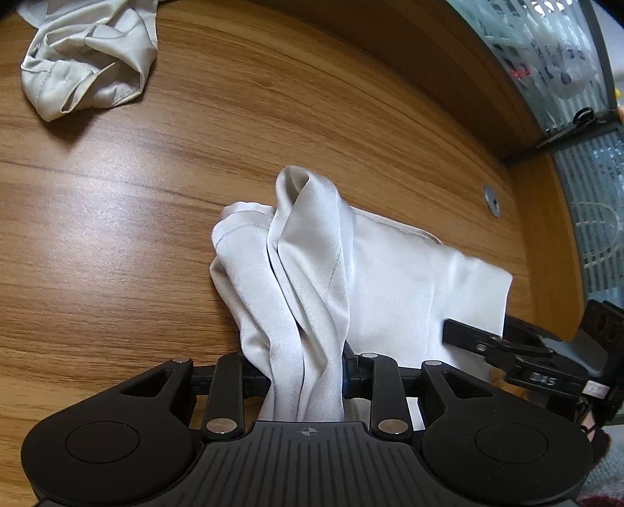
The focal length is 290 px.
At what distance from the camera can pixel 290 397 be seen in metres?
0.09

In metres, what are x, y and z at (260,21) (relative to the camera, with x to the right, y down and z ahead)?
(-0.044, -0.204, 0.173)

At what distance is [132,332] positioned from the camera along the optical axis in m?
0.11

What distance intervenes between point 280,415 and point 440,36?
0.35 meters

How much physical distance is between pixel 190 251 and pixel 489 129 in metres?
0.44

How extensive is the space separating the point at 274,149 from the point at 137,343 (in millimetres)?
127

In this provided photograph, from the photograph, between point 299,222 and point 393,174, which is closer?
point 299,222

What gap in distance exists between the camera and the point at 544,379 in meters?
0.13

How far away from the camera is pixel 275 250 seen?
11.4 centimetres

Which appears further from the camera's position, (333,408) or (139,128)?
(139,128)

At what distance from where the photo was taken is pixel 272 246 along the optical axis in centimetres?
11.4

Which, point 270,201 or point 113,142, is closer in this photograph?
point 113,142

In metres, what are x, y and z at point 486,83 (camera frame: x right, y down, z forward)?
(0.220, -0.234, 0.265)

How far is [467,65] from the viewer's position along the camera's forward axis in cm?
24.6

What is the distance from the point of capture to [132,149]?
0.369 ft

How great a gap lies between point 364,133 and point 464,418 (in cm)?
20.9

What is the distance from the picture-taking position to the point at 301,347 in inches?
3.80
